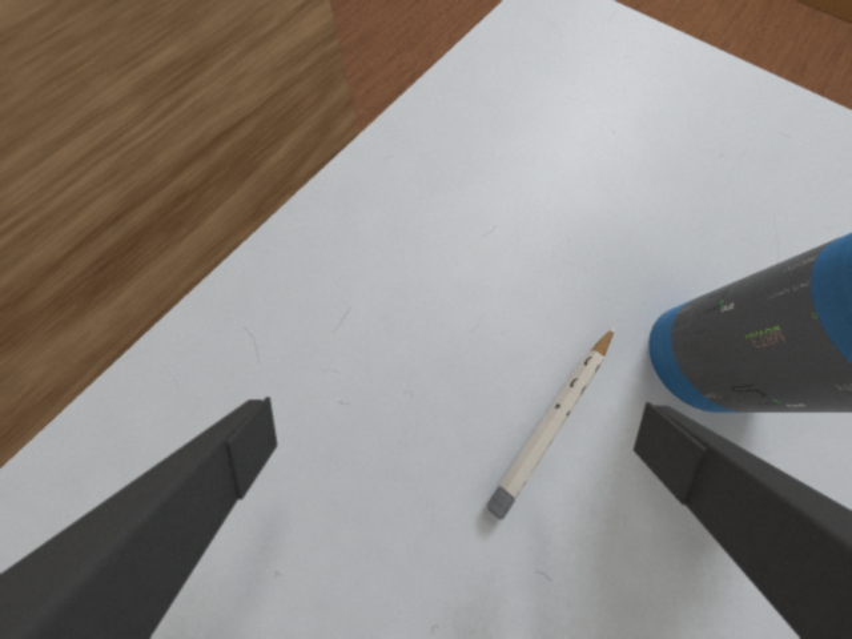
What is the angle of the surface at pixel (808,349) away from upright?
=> 0 degrees
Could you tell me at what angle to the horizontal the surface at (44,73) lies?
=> 90 degrees
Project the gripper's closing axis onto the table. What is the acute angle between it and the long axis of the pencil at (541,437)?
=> 52 degrees
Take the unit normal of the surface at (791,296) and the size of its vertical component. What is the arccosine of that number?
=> 90 degrees
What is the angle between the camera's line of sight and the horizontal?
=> 73 degrees
